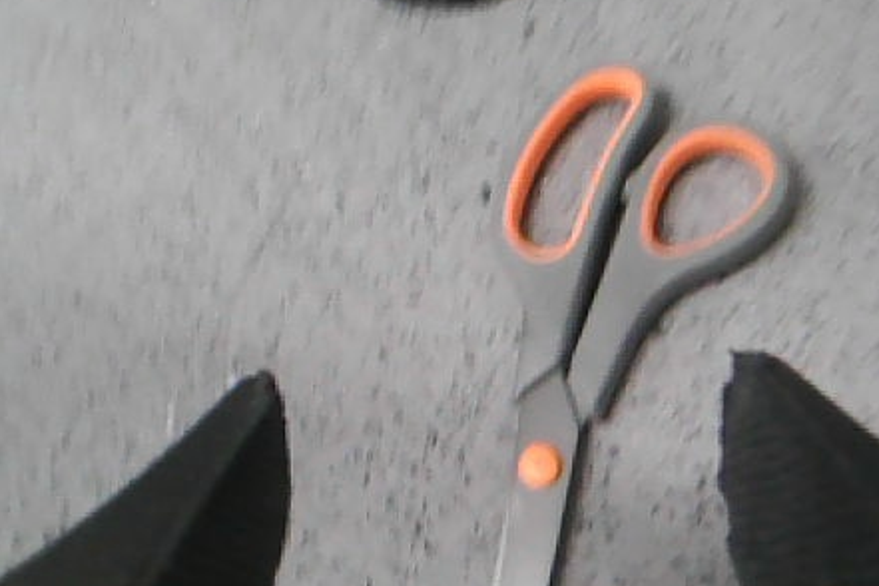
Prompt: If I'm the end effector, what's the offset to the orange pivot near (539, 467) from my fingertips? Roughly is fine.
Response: Right: 1 centimetre, down: 8 centimetres and forward: 9 centimetres

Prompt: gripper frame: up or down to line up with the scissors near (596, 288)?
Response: Down

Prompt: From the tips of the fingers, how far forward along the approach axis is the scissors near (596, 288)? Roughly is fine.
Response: 13 centimetres

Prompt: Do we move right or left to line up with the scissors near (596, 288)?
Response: Right

